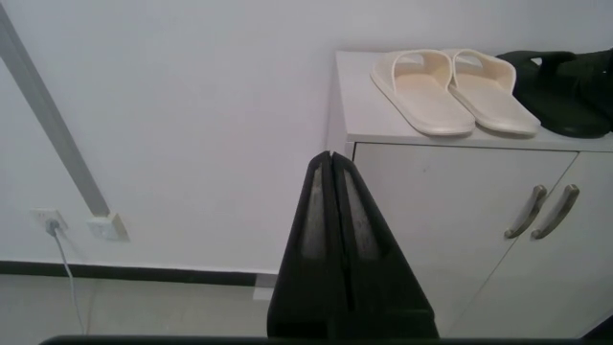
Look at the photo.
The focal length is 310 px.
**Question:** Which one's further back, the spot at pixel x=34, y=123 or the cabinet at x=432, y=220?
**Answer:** the spot at pixel x=34, y=123

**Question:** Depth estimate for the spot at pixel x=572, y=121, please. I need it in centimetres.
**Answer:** 30.8 cm

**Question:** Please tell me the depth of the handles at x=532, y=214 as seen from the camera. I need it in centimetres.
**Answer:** 34.6 cm

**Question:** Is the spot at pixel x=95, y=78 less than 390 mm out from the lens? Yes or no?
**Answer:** no

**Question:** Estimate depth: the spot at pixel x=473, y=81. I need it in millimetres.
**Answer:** 360 mm

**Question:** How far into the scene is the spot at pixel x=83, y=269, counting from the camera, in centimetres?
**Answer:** 83.7 cm

